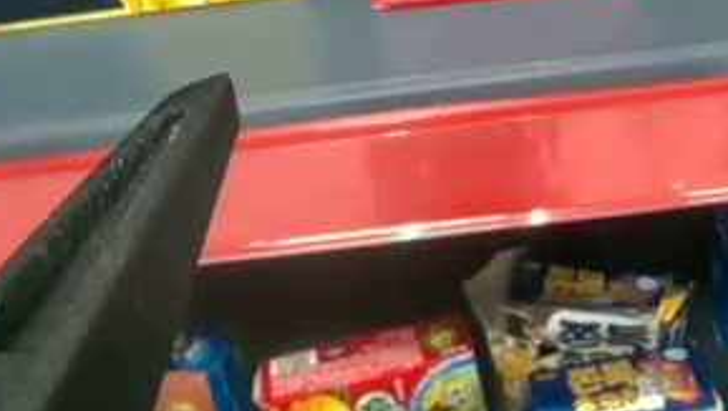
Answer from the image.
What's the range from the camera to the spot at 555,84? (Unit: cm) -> 25.7 cm
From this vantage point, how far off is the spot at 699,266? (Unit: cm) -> 59.1 cm
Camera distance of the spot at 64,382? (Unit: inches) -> 3.2 in
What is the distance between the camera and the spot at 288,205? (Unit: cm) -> 26.8 cm
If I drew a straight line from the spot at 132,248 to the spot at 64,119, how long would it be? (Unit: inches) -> 7.9 in
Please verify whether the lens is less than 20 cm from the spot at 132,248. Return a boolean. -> true
